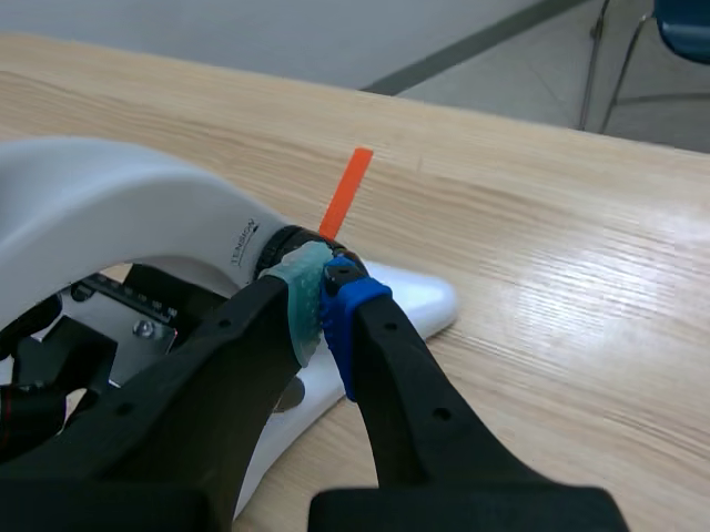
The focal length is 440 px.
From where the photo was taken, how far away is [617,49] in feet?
4.304

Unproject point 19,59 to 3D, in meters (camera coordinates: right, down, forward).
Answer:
(-0.505, -0.302, 0.631)

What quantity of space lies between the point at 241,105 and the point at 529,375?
40.9 cm

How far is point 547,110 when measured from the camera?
1.318 m

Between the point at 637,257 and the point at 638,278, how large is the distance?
0.057ft

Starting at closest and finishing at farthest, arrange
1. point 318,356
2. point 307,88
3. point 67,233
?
point 67,233 < point 318,356 < point 307,88

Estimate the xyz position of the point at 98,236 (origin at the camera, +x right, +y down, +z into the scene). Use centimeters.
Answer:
(-9.6, -1.0, 15.6)

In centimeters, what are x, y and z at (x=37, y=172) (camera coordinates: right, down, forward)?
(-11.8, -3.3, 15.5)

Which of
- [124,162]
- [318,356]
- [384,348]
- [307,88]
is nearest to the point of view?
[384,348]

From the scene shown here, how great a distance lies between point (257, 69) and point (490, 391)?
103.9cm

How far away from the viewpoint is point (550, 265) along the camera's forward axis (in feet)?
1.159

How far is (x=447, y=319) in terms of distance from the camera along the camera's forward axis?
13.02 inches

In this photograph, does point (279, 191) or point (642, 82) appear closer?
point (279, 191)

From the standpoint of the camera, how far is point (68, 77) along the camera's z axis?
0.589 metres

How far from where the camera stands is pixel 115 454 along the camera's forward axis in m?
0.057

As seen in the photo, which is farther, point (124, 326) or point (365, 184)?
point (365, 184)

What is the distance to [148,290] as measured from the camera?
218mm

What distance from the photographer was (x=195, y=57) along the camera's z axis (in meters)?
0.999

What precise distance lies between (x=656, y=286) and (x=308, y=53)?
1062 mm

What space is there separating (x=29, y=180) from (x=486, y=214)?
0.323m

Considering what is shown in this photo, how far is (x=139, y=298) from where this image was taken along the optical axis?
0.212m

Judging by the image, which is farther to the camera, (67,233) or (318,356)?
(318,356)

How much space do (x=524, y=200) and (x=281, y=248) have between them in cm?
23.1
